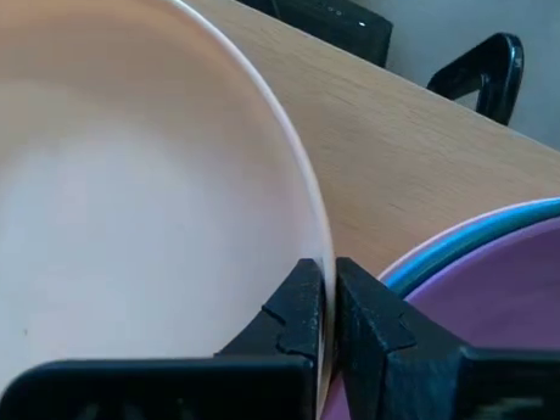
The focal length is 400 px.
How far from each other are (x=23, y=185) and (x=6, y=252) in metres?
0.026

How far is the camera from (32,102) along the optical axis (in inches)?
5.34

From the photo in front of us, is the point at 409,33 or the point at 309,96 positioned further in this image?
the point at 409,33

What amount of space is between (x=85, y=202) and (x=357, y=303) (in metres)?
0.104

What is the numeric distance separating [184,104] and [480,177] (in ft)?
0.362

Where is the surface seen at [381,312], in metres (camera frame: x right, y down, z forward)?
(0.019, 0.019, 0.073)

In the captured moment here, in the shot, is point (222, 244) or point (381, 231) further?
point (381, 231)

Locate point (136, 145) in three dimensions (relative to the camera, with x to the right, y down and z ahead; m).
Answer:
(-0.047, -0.021, 0.131)

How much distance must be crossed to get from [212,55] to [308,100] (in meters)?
0.043

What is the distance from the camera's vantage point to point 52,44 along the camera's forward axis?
129mm

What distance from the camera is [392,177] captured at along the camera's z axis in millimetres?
147

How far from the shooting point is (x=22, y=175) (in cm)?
14.0

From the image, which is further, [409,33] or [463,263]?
[409,33]

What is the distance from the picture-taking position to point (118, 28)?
0.122m

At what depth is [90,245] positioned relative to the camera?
138mm

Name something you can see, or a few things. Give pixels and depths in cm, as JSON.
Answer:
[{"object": "pale plate", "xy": [76, 220], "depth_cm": 13.8}]

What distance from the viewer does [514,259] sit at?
0.357ft

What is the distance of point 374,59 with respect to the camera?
644mm
